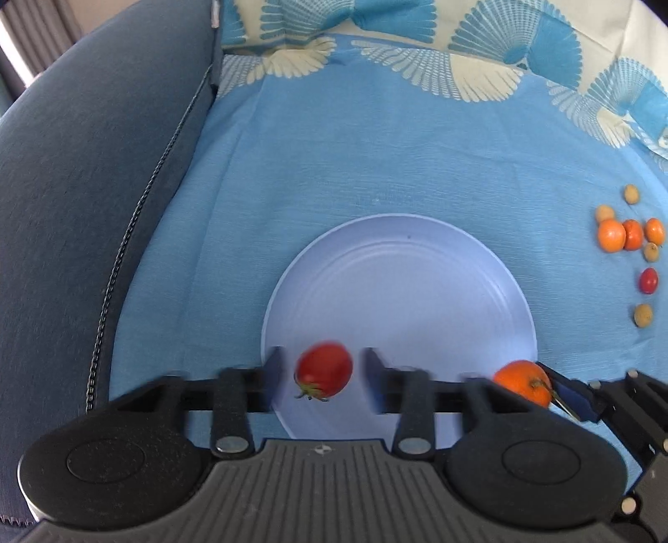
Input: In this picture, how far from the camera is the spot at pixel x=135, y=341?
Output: 18.5cm
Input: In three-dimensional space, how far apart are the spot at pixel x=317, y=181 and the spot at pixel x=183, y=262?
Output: 13.3cm
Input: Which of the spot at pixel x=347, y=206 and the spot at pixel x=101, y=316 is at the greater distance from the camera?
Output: the spot at pixel x=347, y=206
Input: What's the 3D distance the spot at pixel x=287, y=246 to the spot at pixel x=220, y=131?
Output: 16.6cm
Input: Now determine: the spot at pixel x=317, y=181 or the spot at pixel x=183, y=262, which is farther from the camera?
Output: the spot at pixel x=317, y=181
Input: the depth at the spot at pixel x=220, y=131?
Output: 29.1cm
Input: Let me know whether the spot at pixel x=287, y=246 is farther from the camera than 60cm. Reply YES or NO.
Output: NO
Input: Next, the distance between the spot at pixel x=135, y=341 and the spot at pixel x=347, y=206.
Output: 19.5cm
